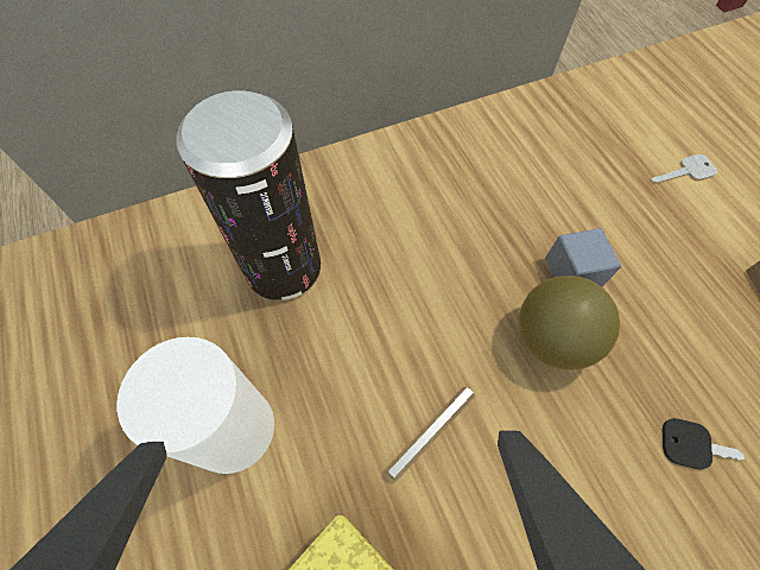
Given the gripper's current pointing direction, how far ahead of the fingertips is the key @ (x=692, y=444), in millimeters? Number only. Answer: 107
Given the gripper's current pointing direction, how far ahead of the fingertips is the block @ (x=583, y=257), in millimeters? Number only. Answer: 182
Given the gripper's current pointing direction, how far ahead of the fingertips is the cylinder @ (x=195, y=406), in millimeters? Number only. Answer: 67
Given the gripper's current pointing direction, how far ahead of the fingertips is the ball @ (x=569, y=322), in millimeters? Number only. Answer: 125
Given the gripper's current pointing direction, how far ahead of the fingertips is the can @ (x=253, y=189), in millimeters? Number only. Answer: 121
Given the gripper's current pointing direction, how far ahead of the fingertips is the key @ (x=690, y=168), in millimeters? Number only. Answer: 275
